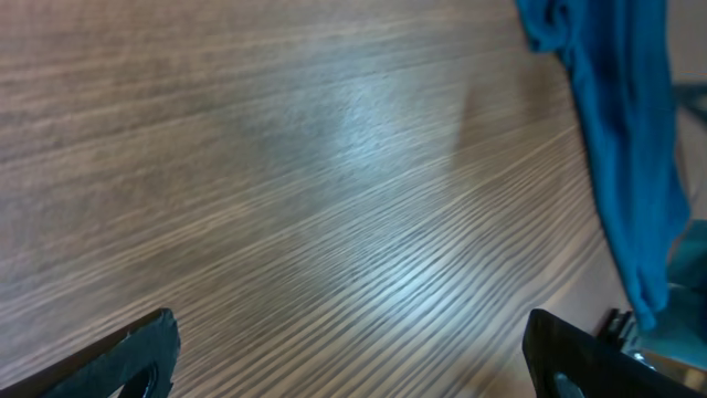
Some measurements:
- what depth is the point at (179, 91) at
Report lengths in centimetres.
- Approx. 15.6 centimetres
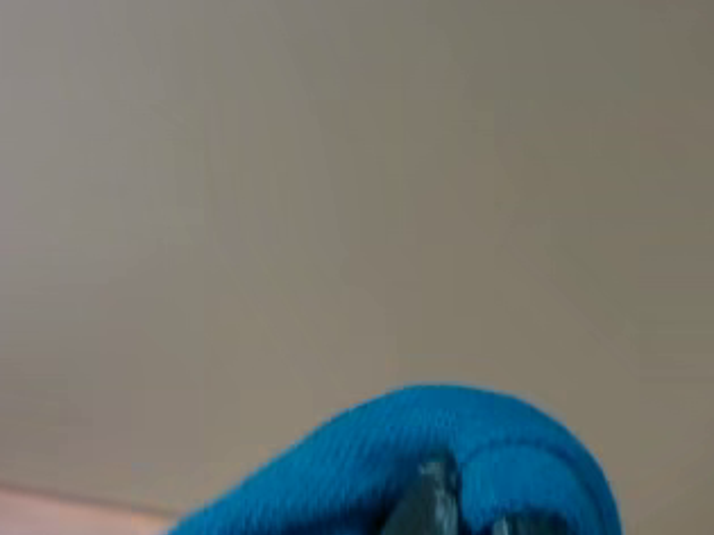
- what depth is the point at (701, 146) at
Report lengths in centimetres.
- Approx. 34.4 centimetres
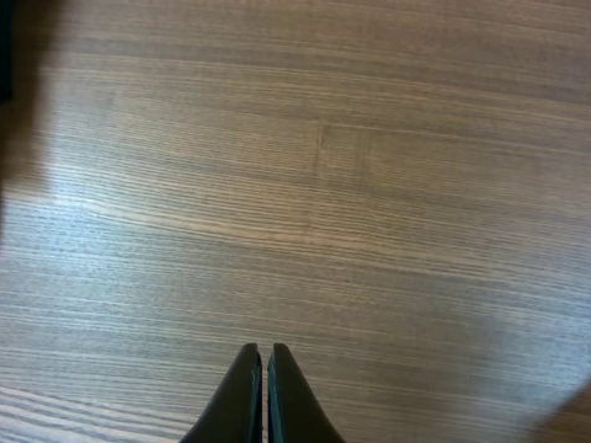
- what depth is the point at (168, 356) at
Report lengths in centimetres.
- Approx. 26.3 centimetres
